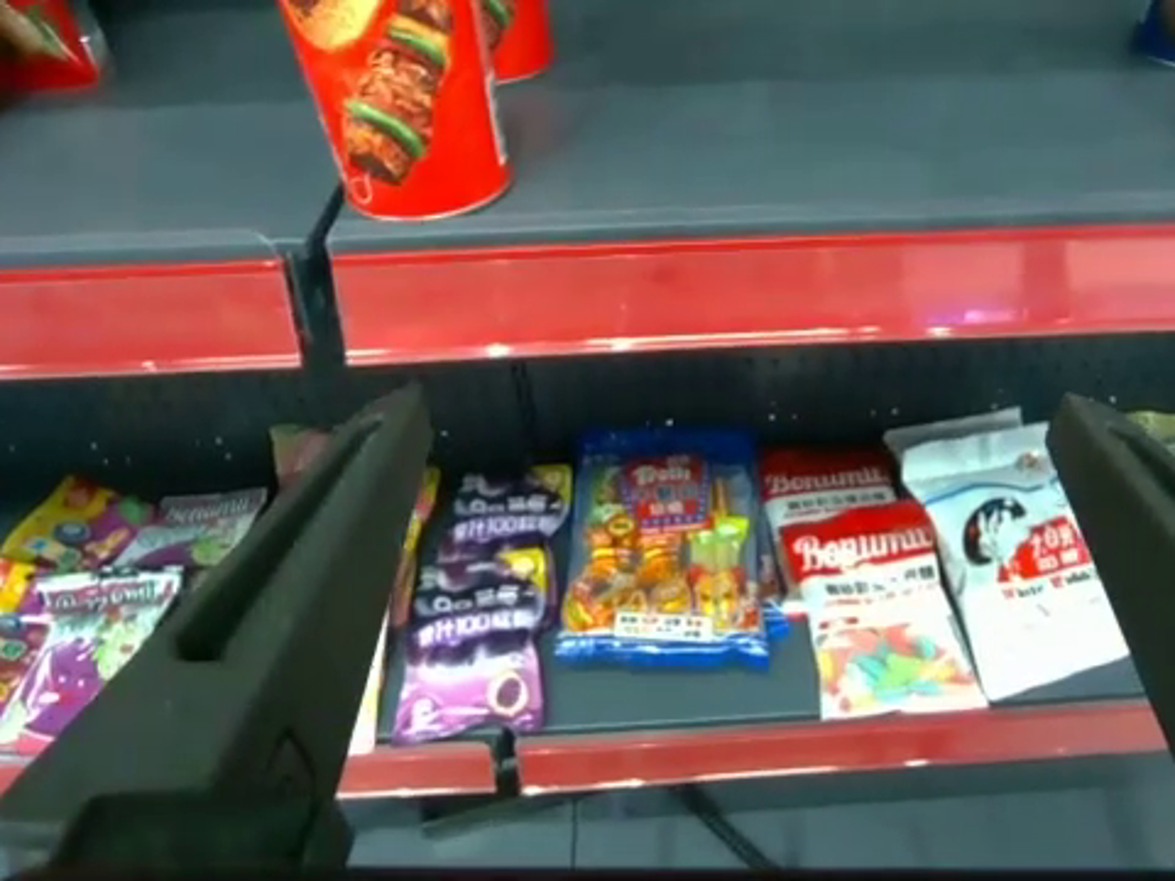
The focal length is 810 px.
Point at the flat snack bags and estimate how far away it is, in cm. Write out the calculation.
Pixel: (664, 551)
Endpoints: (575, 543), (759, 550)
Apparent size = √((759 - 575)² + (550 - 543)²) = 184 px
Real size ≈ 15.3 cm
Distance = focal length × real size / apparent size = 810 × 15.3 / 184 = 67.4 cm
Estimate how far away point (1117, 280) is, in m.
0.306
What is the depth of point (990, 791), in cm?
95.7
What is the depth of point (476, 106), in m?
0.293
